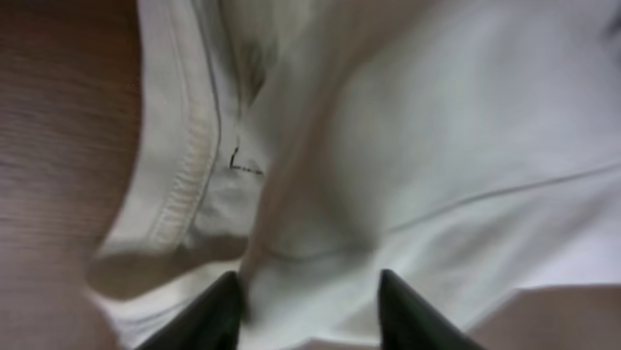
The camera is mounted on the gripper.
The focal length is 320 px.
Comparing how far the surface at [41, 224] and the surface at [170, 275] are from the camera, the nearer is the surface at [41, 224].
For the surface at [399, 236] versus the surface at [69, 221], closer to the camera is the surface at [69, 221].
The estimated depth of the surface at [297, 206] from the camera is 0.108m.
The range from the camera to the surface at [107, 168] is 0.101m.
